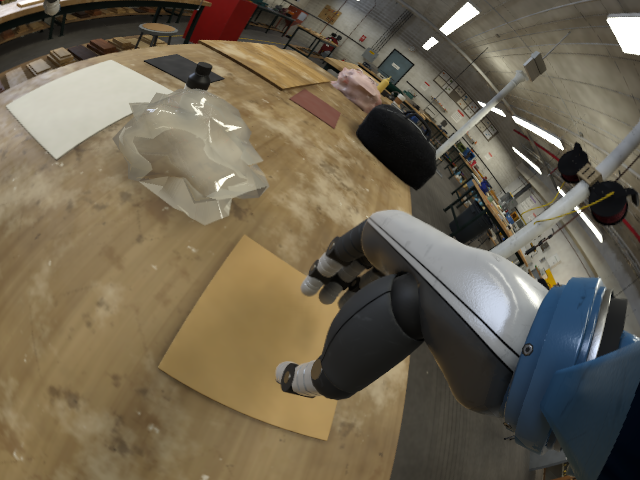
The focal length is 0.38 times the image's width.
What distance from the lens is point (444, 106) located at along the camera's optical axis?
8.27 metres

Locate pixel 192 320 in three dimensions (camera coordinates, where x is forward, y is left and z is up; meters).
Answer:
(0.215, 0.130, -0.082)

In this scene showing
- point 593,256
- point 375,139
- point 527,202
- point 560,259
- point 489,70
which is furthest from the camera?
point 527,202

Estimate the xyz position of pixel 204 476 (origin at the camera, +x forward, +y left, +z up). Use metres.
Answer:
(0.129, 0.107, -0.218)

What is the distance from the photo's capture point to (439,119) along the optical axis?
870.0cm

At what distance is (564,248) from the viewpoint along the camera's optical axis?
5097 millimetres

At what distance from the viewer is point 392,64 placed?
782.5 centimetres

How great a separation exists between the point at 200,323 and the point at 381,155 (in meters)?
0.76

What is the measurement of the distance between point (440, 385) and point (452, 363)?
215.9 centimetres

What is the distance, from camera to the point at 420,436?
1211 mm

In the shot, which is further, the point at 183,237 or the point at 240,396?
the point at 183,237

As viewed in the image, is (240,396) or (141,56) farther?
(141,56)

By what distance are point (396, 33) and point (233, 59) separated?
1045.1 cm

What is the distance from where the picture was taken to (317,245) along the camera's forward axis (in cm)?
39.0

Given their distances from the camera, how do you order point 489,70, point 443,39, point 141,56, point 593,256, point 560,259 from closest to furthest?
point 141,56
point 593,256
point 560,259
point 489,70
point 443,39

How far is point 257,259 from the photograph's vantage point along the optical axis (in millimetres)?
305

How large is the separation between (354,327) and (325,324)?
0.22m

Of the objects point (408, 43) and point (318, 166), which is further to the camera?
point (408, 43)

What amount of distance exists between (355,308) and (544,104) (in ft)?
25.99

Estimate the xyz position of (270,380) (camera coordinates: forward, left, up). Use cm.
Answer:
(22.6, 5.3, -15.0)

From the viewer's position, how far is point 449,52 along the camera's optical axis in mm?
6730

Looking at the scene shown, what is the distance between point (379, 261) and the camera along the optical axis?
0.14 metres

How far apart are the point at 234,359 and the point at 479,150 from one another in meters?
12.06
